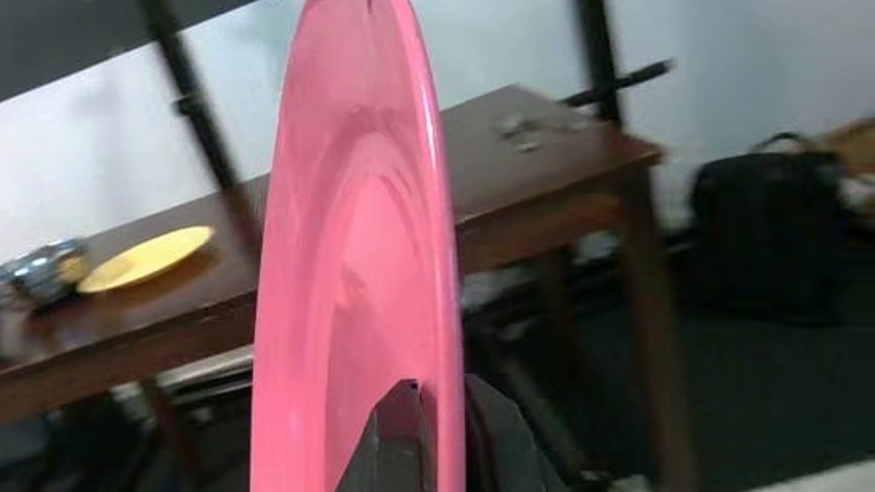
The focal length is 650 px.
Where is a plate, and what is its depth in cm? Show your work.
Location: (161, 254)
Edge pixels: (81, 293), (211, 227)
Apparent size = sqrt((211 - 81)**2 + (293 - 227)**2) = 146 px
Real size ~ 21.4 cm
Distance from the camera = focal length * real size / apparent size = 650 * 21.4 / 146 = 95.3 cm
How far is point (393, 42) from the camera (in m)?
0.112
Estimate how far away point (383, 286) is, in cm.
15.2
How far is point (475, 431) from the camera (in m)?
0.084
